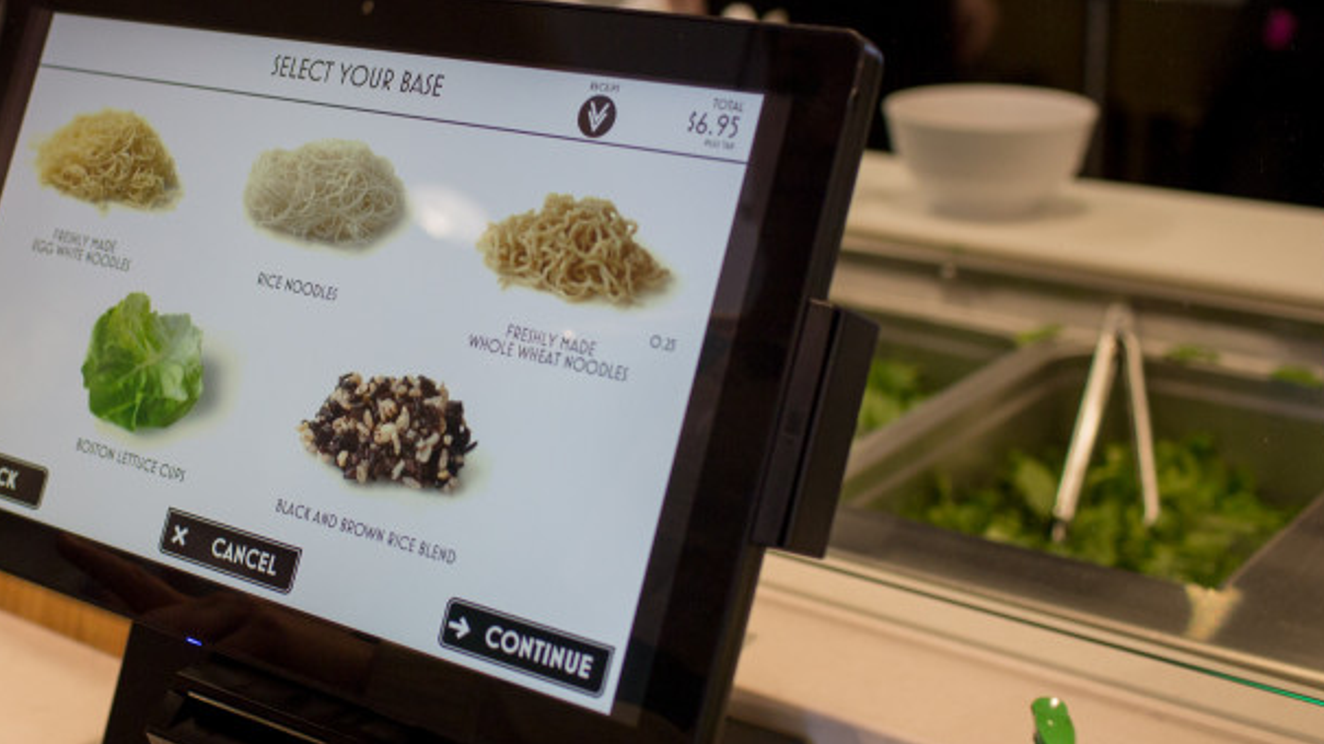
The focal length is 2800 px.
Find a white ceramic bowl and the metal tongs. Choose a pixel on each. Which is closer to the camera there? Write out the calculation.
White ceramic bowl: at (990, 145), depth ≈ 207.8 cm
Metal tongs: at (1090, 419), depth ≈ 186.6 cm
Compare the depths: 186.6 < 207.8
Closer: metal tongs
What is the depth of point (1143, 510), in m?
1.789
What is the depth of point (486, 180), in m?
1.312
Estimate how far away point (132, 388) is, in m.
1.378
